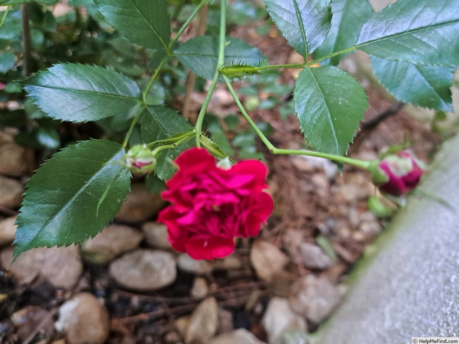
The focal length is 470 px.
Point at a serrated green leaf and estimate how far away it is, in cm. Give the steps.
Position in the image: (82, 92)
Edge pixels: (24, 89), (141, 95)
Size in the image = √((141 − 24)² + (95 − 89)²) = 117 px
Actual size ≈ 4.5 cm
Depth = focal length × actual size ÷ size in the image = 470 × 4.5 ÷ 117 = 18.1 cm
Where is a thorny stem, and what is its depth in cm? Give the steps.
Position in the image: (291, 151)
Edge pixels: (223, 79), (366, 168)
Size in the image = √((366 − 223)² + (168 − 79)²) = 168 px
Actual size ≈ 5.9 cm
Depth = focal length × actual size ÷ size in the image = 470 × 5.9 ÷ 168 = 16.5 cm
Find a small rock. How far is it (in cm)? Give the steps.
Position in the image: (144, 270)
Edge pixels: (109, 270), (175, 269)
Size in the image = √((175 − 109)² + (270 − 269)²) = 66 px
Actual size ≈ 4.1 cm
Depth = focal length × actual size ÷ size in the image = 470 × 4.1 ÷ 66 = 29.2 cm
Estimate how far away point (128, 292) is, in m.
0.287
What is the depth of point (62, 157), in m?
0.179
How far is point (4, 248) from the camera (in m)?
0.251
